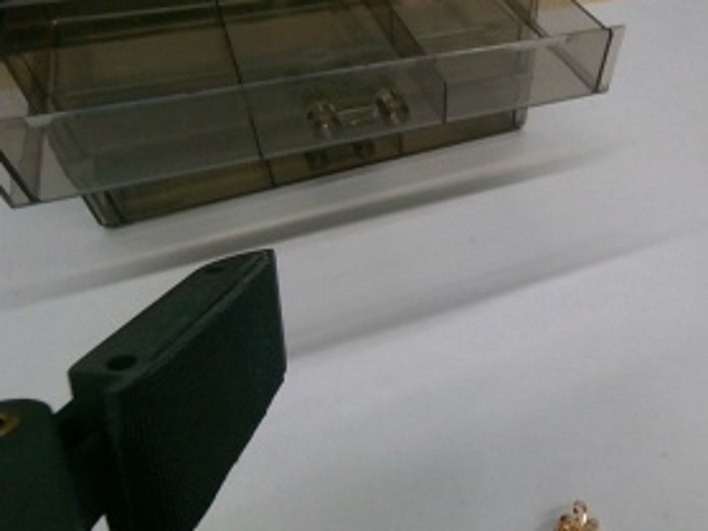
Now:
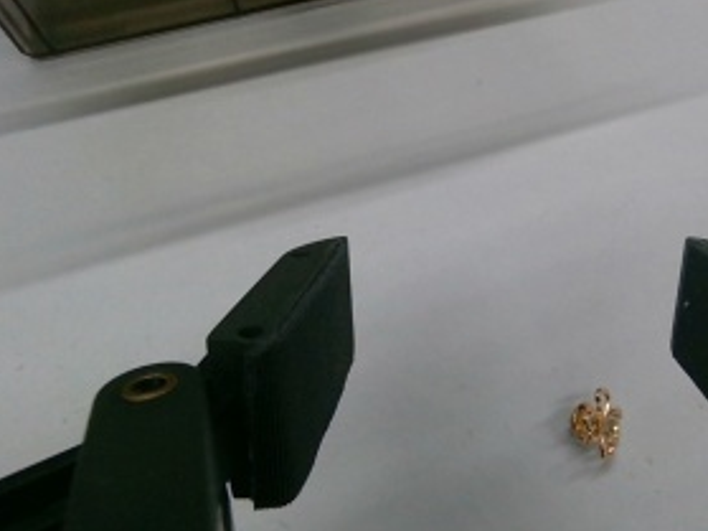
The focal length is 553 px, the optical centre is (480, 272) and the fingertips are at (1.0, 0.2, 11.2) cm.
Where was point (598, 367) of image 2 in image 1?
[577, 482]
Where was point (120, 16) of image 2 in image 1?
[181, 191]
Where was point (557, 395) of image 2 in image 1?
[543, 508]
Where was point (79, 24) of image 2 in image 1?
[147, 198]
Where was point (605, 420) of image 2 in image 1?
[583, 529]
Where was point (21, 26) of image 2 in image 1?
[102, 201]
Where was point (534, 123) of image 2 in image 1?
[517, 272]
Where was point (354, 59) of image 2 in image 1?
[366, 222]
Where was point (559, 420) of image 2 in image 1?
[546, 530]
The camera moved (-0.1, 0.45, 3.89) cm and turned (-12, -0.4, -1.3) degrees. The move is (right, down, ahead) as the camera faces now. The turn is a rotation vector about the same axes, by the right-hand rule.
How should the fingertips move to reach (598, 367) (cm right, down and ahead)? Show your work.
In image 1: (577, 482)
Lens distortion: small
With the camera's turn undone = (577, 482) rotated by (12, 0.4, 1.3) degrees = (572, 360)
Disparity in x = 572 - 598 = -26 px
Pixels from centre = 572 - 480 = 92 px
Depth = (focal length × move right - pixels from centre × move ahead) / disparity = (553 × (-0.1) - 92 × 3.89) / (-26) = (-55.3 - 357.88) / (-26) = -413.18 / (-26) = 15.9 cm
Right of the camera = (x - centre x) × depth / focal length = (598 - 480) × 15.9 / 553 = 3.4 cm
Down from the camera = (y - centre y) × depth / focal length = (367 - 272) × 15.9 / 553 = 2.7 cm
Offset = (right, down, depth) - fingertips = (3.4, 2.7, 15.9) - (1.0, 0.2, 11.2) = (2.4, 2.5, 4.7) cm
Would the fingertips close on that exact spot? no
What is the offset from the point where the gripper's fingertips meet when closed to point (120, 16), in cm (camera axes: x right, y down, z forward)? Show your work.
In image 1: (181, 191)
Lens distortion: small
With the camera's turn undone = (181, 191) rotated by (12, 0.4, 1.3) degrees = (173, 60)
Disparity in x = 173 - 120 = 53 px
Pixels from centre = 173 - 480 = -307 px
Depth = (focal length × move right - pixels from centre × move ahead) / disparity = (553 × (-0.1) - (-307) × 3.89) / 53 = (-55.3 - (-1194.23)) / 53 = 1138.93 / 53 = 21.5 cm
Right of the camera ≈ -14.1 cm
Down from the camera ≈ -10.1 cm
Offset = (right, down, depth) - fingertips = (-14.1, -10.1, 21.5) - (1.0, 0.2, 11.2) = (-15.1, -10.3, 10.3) cm
Would the fingertips close on that exact spot? no
